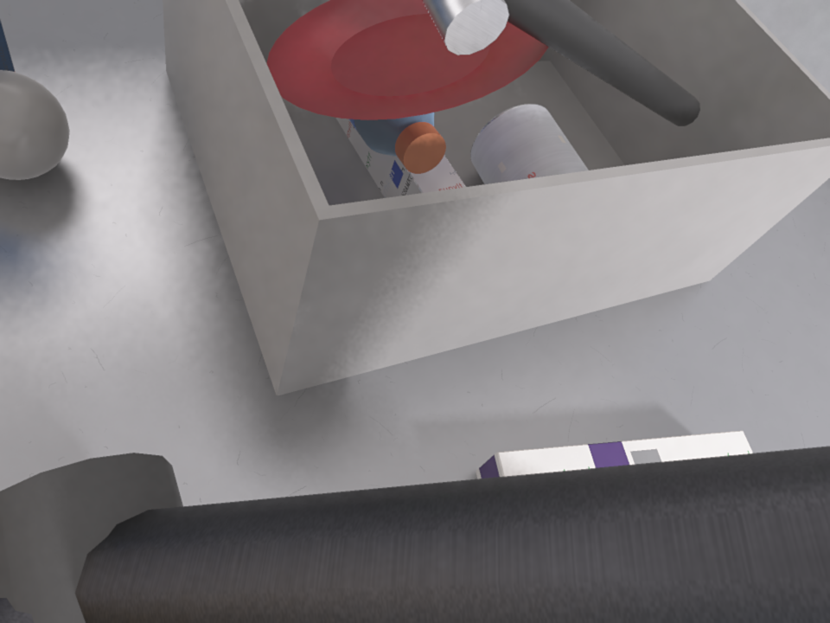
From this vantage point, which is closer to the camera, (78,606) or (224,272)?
(78,606)

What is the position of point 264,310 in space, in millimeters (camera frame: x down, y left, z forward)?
(-1, 88, 369)

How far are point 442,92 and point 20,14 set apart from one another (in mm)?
378

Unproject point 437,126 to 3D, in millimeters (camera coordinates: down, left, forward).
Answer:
(-167, -20, 564)

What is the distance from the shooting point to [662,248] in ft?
1.449

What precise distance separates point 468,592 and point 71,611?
15.2cm

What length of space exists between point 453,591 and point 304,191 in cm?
16.5

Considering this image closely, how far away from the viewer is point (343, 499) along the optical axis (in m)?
0.210

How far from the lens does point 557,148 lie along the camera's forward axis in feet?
1.558

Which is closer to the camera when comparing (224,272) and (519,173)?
(224,272)

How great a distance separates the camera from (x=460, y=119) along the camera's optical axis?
57.9 cm

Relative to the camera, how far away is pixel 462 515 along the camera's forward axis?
0.592 ft

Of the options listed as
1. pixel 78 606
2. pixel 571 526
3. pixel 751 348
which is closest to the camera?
pixel 571 526

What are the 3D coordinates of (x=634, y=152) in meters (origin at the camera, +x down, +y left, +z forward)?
(-0.152, -0.210, 0.600)

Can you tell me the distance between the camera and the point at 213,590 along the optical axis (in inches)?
7.94

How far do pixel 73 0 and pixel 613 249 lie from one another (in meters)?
0.484

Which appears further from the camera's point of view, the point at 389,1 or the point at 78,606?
the point at 389,1

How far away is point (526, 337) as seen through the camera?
46.9 cm

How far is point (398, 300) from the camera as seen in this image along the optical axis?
34.3 centimetres

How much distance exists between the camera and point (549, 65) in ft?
2.201

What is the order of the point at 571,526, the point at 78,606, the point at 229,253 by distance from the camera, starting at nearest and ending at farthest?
1. the point at 571,526
2. the point at 78,606
3. the point at 229,253

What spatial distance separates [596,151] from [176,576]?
536mm

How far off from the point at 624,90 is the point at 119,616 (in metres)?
0.407
